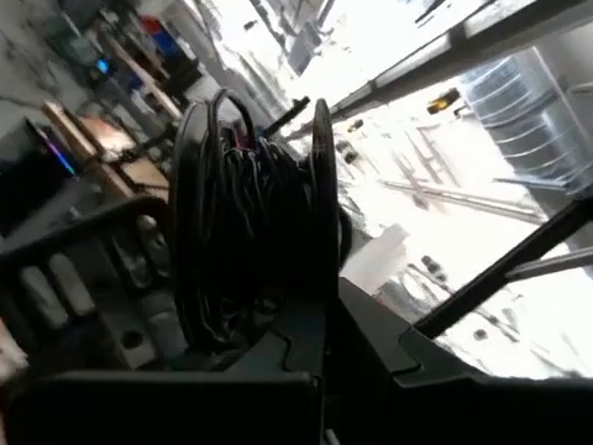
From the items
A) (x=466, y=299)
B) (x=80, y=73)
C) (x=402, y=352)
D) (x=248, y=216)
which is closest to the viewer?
(x=402, y=352)

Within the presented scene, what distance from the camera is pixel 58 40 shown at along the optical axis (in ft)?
15.52

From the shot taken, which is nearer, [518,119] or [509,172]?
[518,119]

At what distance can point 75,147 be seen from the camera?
1963 millimetres

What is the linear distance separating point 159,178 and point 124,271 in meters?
2.66

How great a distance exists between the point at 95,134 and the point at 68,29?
3.50 metres

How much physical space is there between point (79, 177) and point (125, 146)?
1.543 feet

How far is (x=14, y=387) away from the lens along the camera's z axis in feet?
2.21

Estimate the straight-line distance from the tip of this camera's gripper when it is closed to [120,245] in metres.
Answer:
0.07

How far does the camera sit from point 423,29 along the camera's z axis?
2.53 metres

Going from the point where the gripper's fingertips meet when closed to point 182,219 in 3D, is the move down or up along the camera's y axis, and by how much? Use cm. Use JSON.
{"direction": "up", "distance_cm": 2.1}

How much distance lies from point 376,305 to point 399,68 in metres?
2.61

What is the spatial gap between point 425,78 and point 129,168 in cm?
171.0

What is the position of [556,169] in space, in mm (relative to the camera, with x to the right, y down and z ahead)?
(1554, -314, 2419)

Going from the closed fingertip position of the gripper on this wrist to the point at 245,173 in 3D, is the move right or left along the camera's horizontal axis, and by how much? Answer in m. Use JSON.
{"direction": "left", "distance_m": 0.021}

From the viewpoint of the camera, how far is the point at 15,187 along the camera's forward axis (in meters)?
2.19

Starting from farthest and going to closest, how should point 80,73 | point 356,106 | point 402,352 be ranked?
point 80,73 → point 356,106 → point 402,352

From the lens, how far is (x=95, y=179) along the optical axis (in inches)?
78.44

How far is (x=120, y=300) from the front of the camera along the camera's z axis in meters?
0.13

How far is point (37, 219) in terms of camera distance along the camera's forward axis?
84.88 inches

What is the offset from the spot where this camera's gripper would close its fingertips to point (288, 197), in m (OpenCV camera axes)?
(-0.009, -0.027, 0.003)

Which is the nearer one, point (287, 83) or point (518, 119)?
point (518, 119)

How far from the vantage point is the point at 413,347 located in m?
0.07

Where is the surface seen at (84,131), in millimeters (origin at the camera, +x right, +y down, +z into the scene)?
(-1124, -481, 2083)

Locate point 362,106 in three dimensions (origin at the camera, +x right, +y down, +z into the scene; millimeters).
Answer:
(556, -976, 3404)

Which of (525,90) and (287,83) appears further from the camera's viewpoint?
(287,83)

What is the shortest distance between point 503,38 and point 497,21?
6.6 cm
